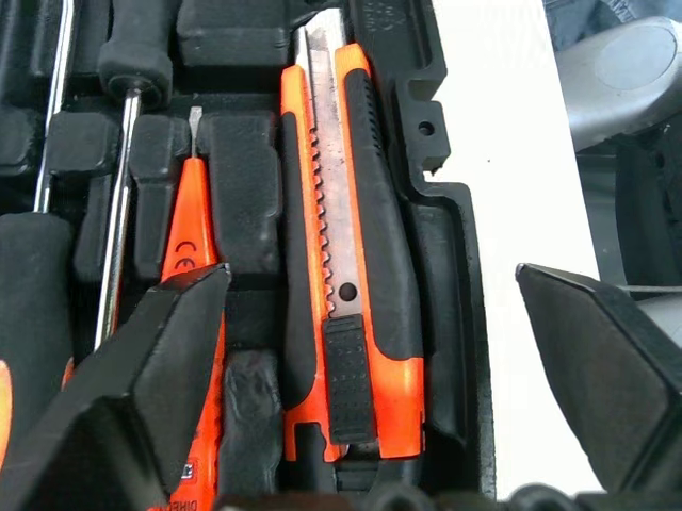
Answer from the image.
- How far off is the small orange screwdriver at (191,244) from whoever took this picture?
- around 11.3 centimetres
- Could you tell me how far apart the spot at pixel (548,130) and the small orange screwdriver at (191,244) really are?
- around 13.6 centimetres
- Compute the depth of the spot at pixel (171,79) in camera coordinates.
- around 13.0 centimetres
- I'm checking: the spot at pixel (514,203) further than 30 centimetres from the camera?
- no
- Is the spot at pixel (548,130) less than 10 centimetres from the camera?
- no
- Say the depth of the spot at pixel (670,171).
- around 32.6 centimetres
